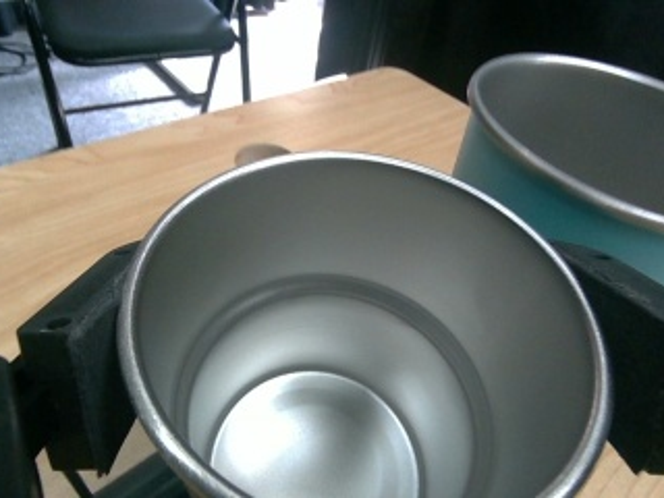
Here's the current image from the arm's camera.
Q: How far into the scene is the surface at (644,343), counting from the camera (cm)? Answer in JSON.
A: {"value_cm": 7.2}
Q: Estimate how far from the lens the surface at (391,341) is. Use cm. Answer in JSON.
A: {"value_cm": 10.6}
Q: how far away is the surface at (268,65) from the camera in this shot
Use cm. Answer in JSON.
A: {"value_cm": 184.8}
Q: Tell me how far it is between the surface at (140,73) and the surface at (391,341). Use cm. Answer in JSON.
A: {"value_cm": 178.4}
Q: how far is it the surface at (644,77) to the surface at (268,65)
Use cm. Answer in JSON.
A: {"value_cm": 187.3}
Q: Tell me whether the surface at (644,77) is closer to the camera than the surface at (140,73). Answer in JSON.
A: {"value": true}
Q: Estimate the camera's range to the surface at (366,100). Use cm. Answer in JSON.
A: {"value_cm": 45.6}
